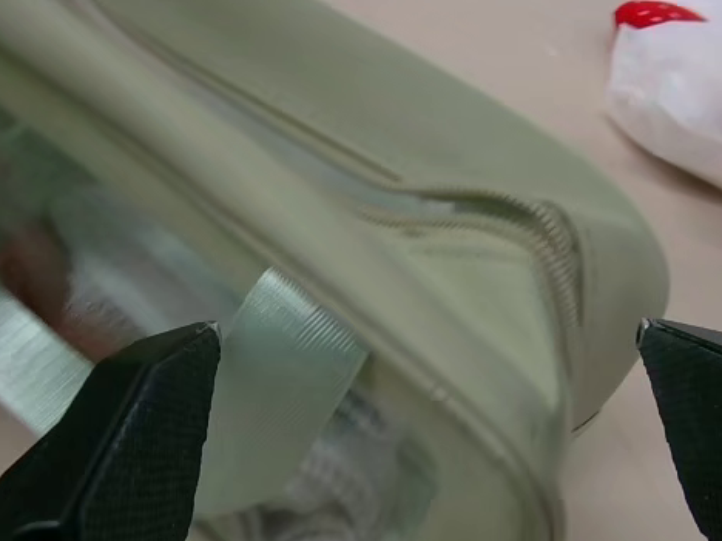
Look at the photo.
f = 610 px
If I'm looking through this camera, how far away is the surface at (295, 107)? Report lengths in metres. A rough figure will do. 0.15 m.
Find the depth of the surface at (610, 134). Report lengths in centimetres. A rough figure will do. 47 cm.
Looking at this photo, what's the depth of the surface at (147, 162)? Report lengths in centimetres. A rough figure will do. 11 cm.
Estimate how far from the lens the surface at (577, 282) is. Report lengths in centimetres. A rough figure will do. 12 cm.
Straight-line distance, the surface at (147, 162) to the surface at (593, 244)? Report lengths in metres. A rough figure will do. 0.09 m.
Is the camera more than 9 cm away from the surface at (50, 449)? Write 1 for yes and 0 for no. 0
